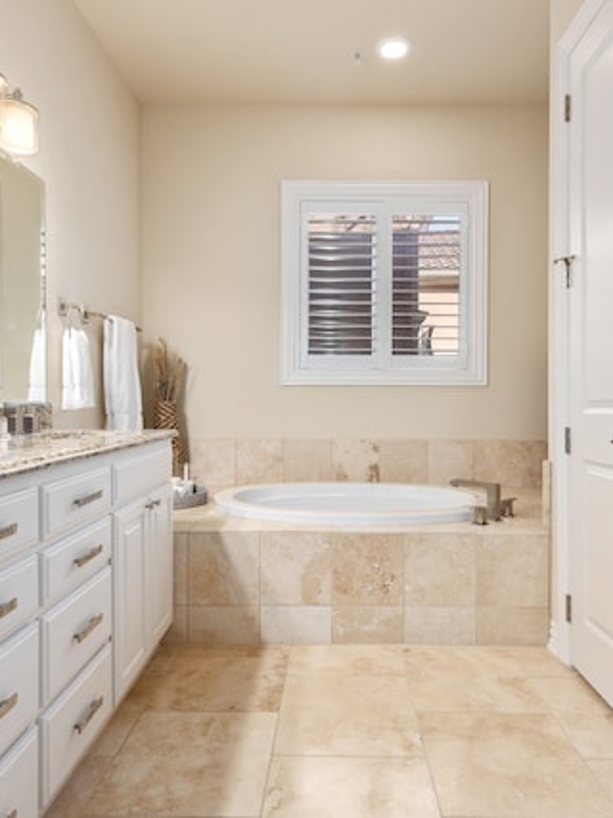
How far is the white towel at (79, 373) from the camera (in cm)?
260.9
